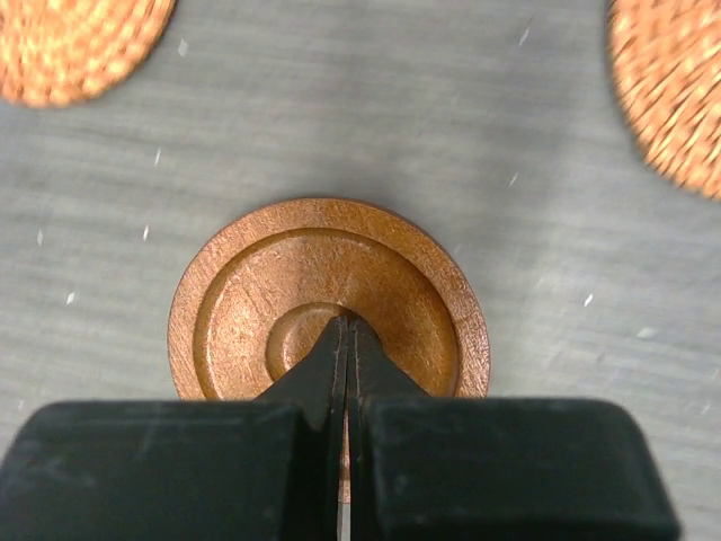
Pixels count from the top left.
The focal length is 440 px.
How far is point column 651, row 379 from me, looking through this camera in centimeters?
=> 14.5 centimeters
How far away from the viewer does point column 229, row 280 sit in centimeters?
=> 14.6 centimeters
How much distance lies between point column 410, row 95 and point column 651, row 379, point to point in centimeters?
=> 12.1 centimeters
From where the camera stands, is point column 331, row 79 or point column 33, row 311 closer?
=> point column 331, row 79
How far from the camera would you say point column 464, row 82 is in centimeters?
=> 13.2 centimeters
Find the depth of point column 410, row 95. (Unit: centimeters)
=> 13.5 centimeters
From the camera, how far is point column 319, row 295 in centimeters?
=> 14.6 centimeters
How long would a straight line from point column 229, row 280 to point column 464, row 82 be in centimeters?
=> 9.6 centimeters
